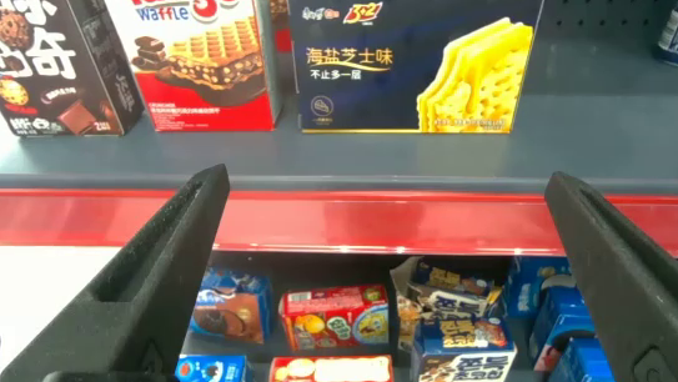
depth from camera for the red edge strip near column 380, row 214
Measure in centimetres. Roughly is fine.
26 centimetres.
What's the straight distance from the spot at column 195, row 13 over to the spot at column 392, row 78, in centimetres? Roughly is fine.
13 centimetres.
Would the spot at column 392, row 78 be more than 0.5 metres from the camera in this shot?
Nope.
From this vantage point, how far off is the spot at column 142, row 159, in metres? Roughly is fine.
0.29 metres.
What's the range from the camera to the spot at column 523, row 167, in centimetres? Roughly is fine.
26 centimetres.
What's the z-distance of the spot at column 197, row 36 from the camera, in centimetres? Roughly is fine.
27 centimetres.
